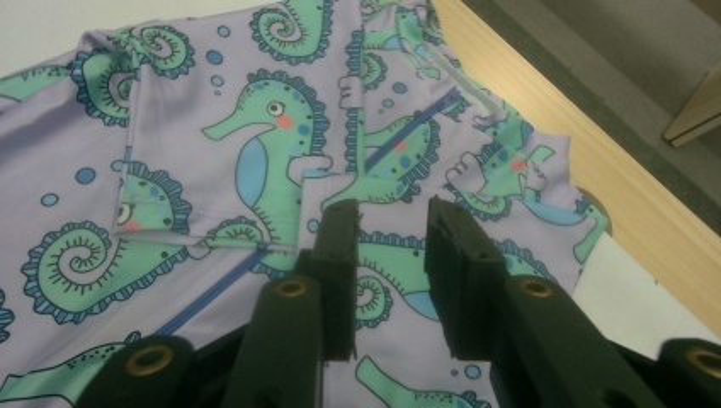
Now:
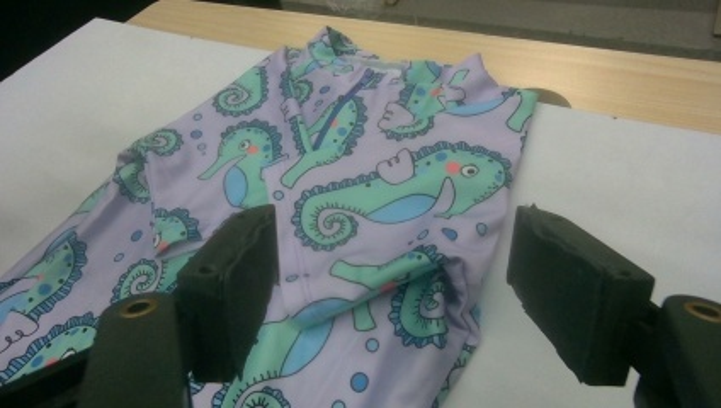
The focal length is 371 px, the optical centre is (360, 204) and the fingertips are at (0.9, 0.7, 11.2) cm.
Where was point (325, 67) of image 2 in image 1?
[408, 53]
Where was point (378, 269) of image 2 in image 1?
[414, 397]
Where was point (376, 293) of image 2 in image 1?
out of view
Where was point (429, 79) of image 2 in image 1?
[516, 143]
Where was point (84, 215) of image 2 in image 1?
[6, 102]
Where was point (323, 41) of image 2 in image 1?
[418, 15]
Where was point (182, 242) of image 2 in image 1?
[162, 232]
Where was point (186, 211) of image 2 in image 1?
[178, 186]
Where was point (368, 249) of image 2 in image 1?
[399, 350]
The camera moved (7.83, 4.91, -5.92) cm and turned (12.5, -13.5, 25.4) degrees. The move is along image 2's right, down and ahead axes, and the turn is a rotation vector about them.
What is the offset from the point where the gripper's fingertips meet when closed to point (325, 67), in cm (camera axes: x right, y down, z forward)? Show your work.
Match in image 1: (408, 53)
Lens distortion: small
Corrected for the turn = (408, 53) rotated by (-12.5, 13.5, -25.4) degrees = (440, 111)
Disparity in x = 440 - 325 = 115 px
Pixels from centre = 440 - 360 = 80 px
Depth = (focal length * move right - pixels from centre * move ahead) / disparity = (371 * 7.83 - 80 * (-5.92)) / 115 = (2904.93 - (-473.6)) / 115 = 3378.53 / 115 = 29.4 cm
Right of the camera = (x - centre x) * depth / focal length = (325 - 360) * 29.4 / 371 = -2.8 cm
Down from the camera = (y - centre y) * depth / focal length = (67 - 204) * 29.4 / 371 = -10.9 cm
Offset = (right, down, depth) - fingertips = (-2.8, -10.9, 29.4) - (0.9, 0.7, 11.2) = (-3.7, -11.6, 18.2) cm
If I closed now, would that point be between the fingertips? no
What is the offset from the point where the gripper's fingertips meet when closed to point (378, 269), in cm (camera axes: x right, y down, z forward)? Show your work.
Match in image 1: (414, 397)
Lens distortion: small
Corrected for the turn = (414, 397) rotated by (-12.5, 13.5, -25.4) degrees = (644, 462)
Disparity in x = 644 - 378 = 266 px
Pixels from centre = 644 - 360 = 284 px
Depth = (focal length * move right - pixels from centre * move ahead) / disparity = (371 * 7.83 - 284 * (-5.92)) / 266 = (2904.93 - (-1681.28)) / 266 = 4586.21 / 266 = 17.2 cm
Right of the camera = (x - centre x) * depth / focal length = (378 - 360) * 17.2 / 371 = 0.8 cm
Down from the camera = (y - centre y) * depth / focal length = (269 - 204) * 17.2 / 371 = 3.0 cm
Offset = (right, down, depth) - fingertips = (0.8, 3.0, 17.2) - (0.9, 0.7, 11.2) = (-0.1, 2.3, 6.0) cm
If I closed now, would that point be between the fingertips? no
